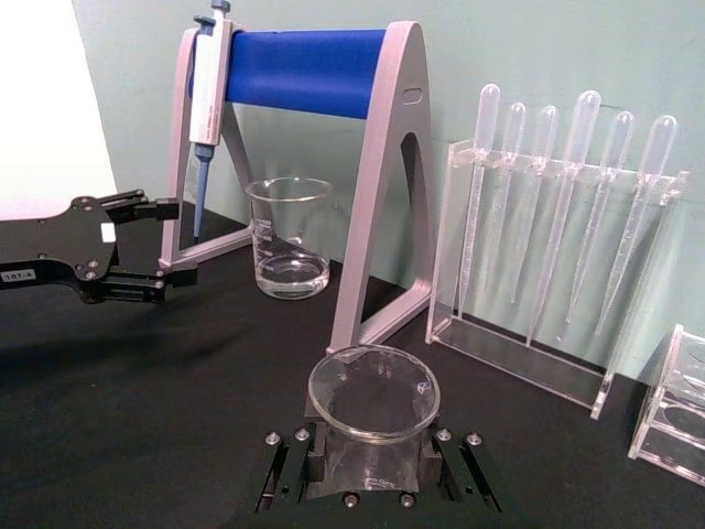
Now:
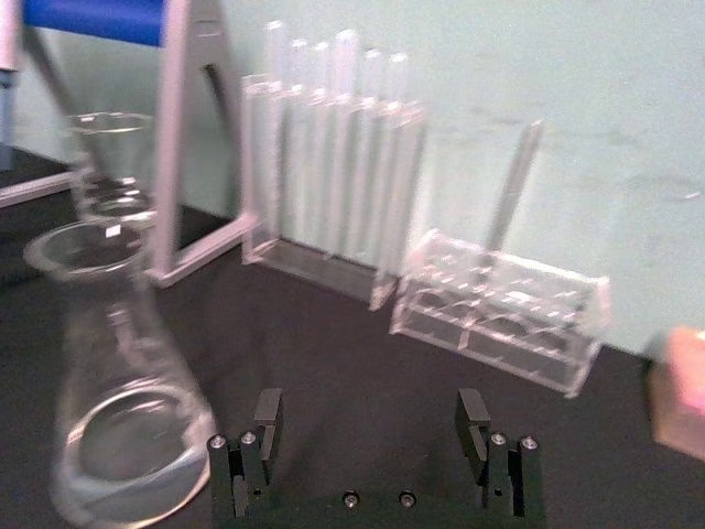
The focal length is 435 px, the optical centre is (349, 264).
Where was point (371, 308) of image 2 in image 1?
[594, 415]
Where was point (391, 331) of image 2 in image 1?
[631, 453]
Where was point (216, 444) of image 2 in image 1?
on the gripper
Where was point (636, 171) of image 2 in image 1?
out of view
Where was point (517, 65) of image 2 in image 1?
out of view
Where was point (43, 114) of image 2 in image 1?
[220, 175]
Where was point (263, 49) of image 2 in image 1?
[457, 110]
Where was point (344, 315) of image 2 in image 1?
[557, 424]
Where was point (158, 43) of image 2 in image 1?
[359, 114]
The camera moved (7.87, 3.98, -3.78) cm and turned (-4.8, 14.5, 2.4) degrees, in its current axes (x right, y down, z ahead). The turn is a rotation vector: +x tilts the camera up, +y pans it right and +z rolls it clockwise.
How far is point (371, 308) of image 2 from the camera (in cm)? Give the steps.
In image 1: (594, 415)
Lens distortion: small
With the camera's turn undone = (594, 415) rotated by (4.8, -14.5, -2.4) degrees = (465, 356)
Shift in x = 465 - 371 = 94 px
Pixels from centre = 465 - 349 = 116 px
Depth = (focal length * move right - pixels from centre * move ahead) / shift = (435 * 7.87 - 116 * (-3.78)) / 94 = (3423.45 - (-438.48)) / 94 = 3861.93 / 94 = 41.1 cm
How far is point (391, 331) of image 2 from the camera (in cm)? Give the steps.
In image 1: (631, 453)
Lens distortion: small
With the camera's turn undone = (631, 453) rotated by (4.8, -14.5, -2.4) degrees = (494, 384)
Shift in x = 494 - 391 = 103 px
Pixels from centre = 494 - 349 = 145 px
Depth = (focal length * move right - pixels from centre * move ahead) / shift = (435 * 7.87 - 145 * (-3.78)) / 103 = (3423.45 - (-548.1)) / 103 = 3971.55 / 103 = 38.6 cm
